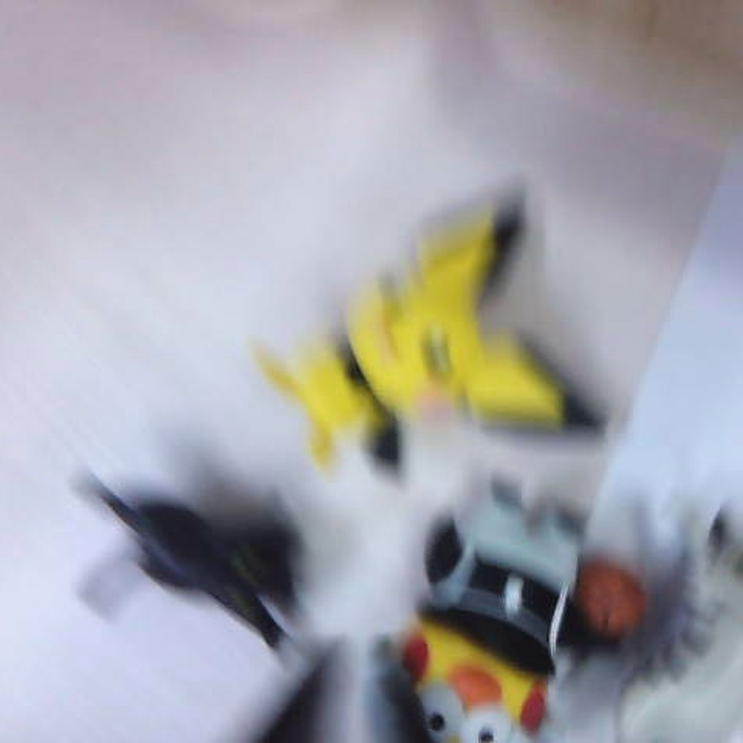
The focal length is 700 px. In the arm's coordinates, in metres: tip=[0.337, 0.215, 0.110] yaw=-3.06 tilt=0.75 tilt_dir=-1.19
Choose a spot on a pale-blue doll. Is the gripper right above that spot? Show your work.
Pale-blue doll: pixel (508, 612)
Spot straight below the gripper: (460, 589)
Offset right in the image ≈ 0.011 m
Offset up in the image ≈ -0.004 m
Image right, in the arm's axes = (cos(yaw), sin(yaw)) = (cos(-3.06), sin(-3.06)) = (-0.997, -0.082)
Image up, in the arm's axes = (-sin(yaw), cos(yaw)) = (0.082, -0.997)
Move = offset right · image right + offset up · image up = 0.011 · (-0.997, -0.082) + (-0.004) · (0.082, -0.997) = (-0.011, 0.003) m
Goal = tip + move = (0.337, 0.215) + (-0.011, 0.003) = (0.326, 0.218) m
Length of the move = √((-0.011)² + 0.003²) = 0.011 m
Lined up (within 0.02 m)? 0.011 < 0.02, so yes
